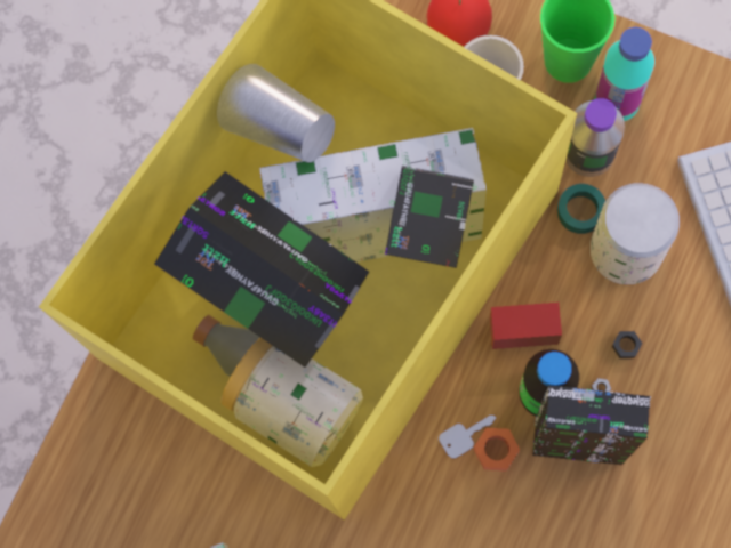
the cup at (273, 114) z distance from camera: 4.3 feet
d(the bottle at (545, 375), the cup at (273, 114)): 1.1 feet
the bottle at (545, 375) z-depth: 4.3 feet
